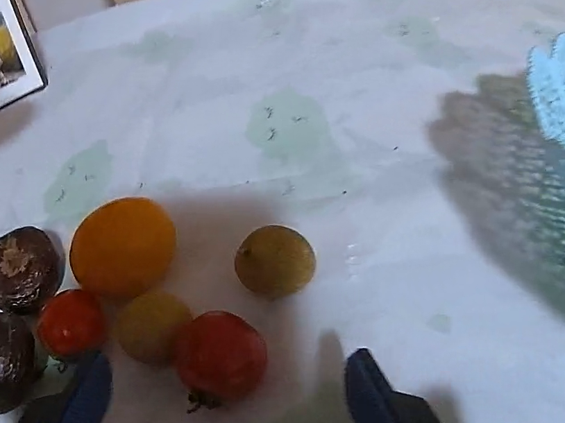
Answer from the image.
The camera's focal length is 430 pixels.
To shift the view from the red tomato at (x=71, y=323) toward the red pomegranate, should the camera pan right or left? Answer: right
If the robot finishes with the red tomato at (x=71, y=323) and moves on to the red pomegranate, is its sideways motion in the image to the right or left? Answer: right
